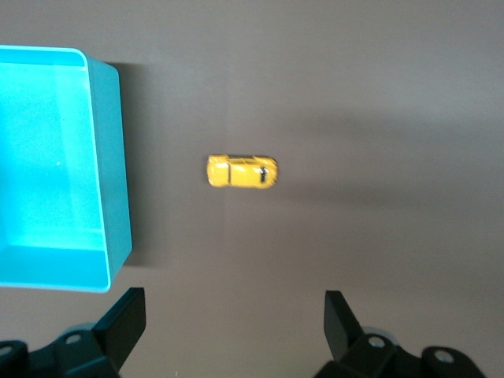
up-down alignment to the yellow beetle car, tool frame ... up 70 mm
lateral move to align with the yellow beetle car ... left 32 mm
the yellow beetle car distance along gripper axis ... 295 mm
